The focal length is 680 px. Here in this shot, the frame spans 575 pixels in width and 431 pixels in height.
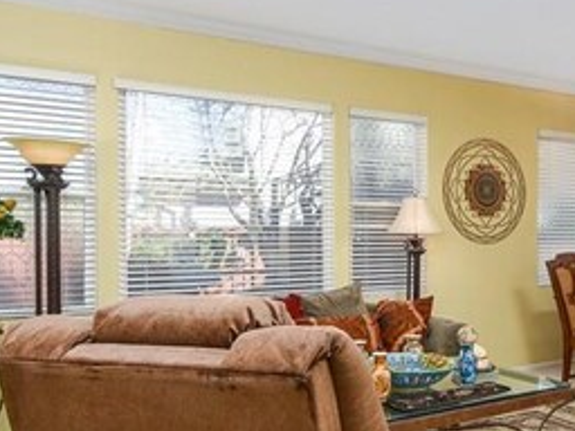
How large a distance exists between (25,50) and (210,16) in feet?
3.55

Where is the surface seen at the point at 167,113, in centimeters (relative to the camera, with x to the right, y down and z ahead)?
(-72, -63, 452)

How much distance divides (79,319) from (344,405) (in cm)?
59

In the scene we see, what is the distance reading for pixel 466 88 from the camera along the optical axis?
5.55 m

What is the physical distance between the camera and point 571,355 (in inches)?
213

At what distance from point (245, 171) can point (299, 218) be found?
0.50 meters

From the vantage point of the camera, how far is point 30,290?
4110mm

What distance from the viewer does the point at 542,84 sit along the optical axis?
582cm

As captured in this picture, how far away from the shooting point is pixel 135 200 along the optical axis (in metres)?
4.39

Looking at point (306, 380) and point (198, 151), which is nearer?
point (306, 380)

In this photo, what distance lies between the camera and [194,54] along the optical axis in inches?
181

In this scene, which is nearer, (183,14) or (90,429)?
(90,429)

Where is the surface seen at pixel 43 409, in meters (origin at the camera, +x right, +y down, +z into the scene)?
(-0.46, 0.38, 1.38)

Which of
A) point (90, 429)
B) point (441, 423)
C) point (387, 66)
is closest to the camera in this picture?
point (90, 429)

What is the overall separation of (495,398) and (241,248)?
2.27m

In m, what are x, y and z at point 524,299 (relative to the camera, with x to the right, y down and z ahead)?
(2.09, 0.74, 5.69)

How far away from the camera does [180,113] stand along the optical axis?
15.0 ft

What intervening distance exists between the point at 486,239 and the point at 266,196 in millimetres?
1996

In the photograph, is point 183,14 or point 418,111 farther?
point 418,111

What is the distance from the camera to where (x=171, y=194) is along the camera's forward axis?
4498 millimetres

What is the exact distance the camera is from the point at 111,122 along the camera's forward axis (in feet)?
14.2

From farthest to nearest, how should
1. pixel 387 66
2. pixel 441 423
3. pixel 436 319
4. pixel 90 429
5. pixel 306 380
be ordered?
pixel 387 66 > pixel 436 319 > pixel 441 423 > pixel 90 429 > pixel 306 380

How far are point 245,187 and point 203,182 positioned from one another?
0.29 m
